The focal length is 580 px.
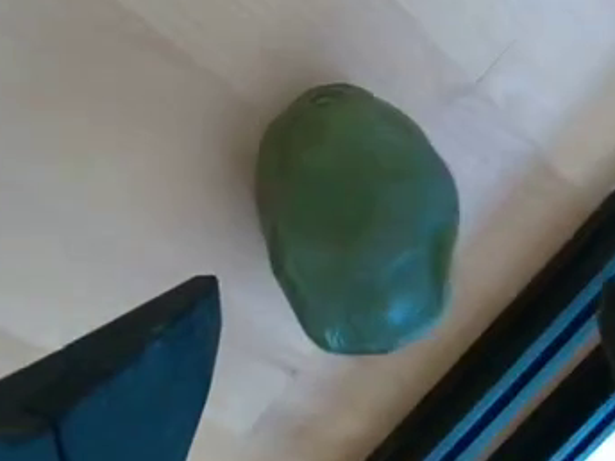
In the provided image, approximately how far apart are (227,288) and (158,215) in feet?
0.104

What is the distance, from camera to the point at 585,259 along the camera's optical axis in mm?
199

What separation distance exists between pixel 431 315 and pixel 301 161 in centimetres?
5.2

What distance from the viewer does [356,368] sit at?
20.5 cm

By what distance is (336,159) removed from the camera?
0.432ft

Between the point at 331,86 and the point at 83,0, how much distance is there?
6.2 centimetres

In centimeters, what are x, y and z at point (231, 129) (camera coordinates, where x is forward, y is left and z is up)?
(16.0, 2.1, 2.8)

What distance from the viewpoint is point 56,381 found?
0.069 m

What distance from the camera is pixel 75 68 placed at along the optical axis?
0.472 ft

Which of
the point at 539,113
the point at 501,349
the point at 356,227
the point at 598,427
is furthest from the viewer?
the point at 598,427

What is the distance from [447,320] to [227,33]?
0.124 meters

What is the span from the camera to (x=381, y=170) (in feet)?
0.432

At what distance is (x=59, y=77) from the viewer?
144mm

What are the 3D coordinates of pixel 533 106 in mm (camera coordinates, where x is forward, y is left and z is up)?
(181, -73, 40)

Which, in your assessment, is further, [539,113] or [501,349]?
[501,349]

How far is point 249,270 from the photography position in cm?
17.9

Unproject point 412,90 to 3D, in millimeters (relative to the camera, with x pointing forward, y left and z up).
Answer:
(168, -31, 41)

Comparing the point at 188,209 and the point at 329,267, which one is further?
the point at 188,209

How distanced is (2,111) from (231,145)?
0.056 metres

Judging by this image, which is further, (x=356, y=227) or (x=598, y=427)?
(x=598, y=427)

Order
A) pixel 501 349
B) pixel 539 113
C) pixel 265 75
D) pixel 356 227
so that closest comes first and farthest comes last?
pixel 356 227
pixel 265 75
pixel 539 113
pixel 501 349

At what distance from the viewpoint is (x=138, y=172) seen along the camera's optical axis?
0.158m

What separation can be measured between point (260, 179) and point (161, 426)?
74 mm
